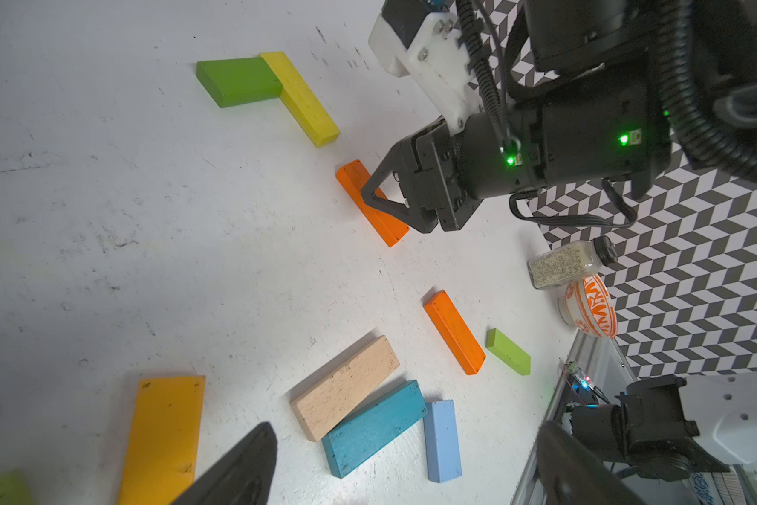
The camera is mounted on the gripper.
[INFO] the yellow block located at <314, 120> fingertip range: 10.6 inches
[INFO] the green block located at <238, 81> side relative to gripper (left/right): left
[INFO] the green block located at <238, 81> depth estimate: 9.5 inches
[INFO] side offset the spice jar located at <576, 260>: 10.7 inches to the right
